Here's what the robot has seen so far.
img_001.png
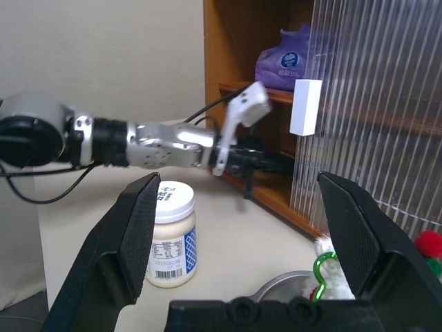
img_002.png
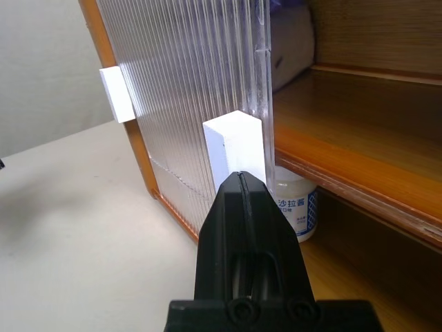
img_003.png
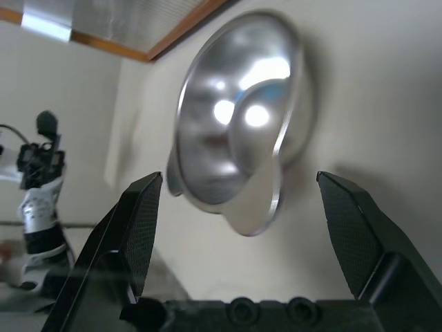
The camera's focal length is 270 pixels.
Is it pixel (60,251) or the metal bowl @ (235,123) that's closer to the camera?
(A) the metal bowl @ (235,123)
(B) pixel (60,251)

(A)

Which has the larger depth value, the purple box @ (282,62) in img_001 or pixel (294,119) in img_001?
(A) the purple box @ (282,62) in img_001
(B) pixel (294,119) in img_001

(A)

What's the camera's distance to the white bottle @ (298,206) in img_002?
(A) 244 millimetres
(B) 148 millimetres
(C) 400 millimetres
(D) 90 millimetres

(A)

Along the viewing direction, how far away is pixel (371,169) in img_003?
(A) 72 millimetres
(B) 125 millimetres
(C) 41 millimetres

(B)

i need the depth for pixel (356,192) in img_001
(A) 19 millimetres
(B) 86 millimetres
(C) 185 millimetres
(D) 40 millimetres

(B)

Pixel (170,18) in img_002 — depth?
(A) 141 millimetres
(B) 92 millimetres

(A)

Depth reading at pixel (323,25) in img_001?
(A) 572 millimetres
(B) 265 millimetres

(B)

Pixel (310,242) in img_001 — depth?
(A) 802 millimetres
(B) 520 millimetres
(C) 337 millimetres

(C)

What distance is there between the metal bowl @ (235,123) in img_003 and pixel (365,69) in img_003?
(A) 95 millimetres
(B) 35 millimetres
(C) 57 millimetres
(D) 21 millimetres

(A)

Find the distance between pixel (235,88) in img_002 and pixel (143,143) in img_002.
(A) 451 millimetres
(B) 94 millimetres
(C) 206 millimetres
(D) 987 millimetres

(C)

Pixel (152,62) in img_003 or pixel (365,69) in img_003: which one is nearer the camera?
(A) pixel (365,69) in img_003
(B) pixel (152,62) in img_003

(A)

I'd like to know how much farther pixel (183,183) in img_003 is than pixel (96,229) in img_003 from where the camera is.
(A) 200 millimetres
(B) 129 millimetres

(B)

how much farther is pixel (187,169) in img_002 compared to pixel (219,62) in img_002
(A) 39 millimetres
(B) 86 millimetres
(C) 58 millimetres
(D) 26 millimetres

(B)

